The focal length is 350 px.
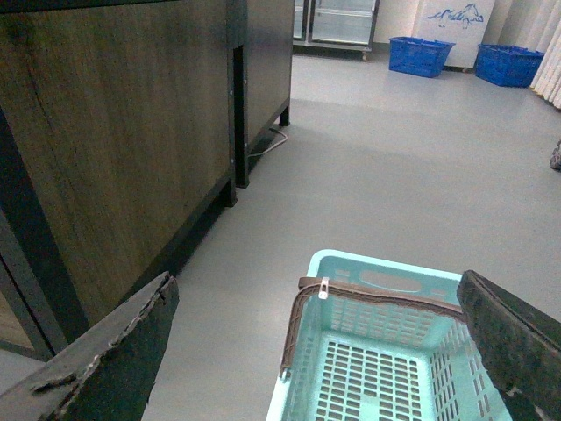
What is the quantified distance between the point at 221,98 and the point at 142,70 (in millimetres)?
377

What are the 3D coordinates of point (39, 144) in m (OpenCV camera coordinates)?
(-0.281, -0.082, 0.403)

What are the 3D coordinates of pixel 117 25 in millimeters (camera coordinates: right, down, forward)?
(-234, -273, 500)

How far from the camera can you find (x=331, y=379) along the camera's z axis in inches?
25.41

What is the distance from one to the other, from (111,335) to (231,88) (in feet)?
3.26

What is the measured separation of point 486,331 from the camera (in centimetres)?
8.9

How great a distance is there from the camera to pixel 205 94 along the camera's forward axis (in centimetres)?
83.5

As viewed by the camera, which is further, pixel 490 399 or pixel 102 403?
pixel 490 399

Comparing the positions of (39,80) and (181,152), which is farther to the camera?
(181,152)

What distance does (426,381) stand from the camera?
0.65m

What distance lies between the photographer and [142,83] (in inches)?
22.81

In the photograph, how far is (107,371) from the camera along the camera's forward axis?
6.8 centimetres

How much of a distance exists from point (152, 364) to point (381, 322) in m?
0.65

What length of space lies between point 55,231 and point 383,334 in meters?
0.59

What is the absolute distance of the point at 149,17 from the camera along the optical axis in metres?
0.57

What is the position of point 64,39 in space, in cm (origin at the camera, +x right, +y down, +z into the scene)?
(-25.9, -21.1, 41.5)

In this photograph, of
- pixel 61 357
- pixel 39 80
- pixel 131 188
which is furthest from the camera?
pixel 131 188

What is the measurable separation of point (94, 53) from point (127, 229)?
27.8cm

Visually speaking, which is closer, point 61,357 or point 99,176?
point 61,357

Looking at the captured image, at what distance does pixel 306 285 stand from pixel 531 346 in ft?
1.24

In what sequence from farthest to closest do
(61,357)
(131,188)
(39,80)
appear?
(131,188)
(39,80)
(61,357)

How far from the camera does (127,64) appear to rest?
0.53m

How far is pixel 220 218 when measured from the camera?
1.05 meters
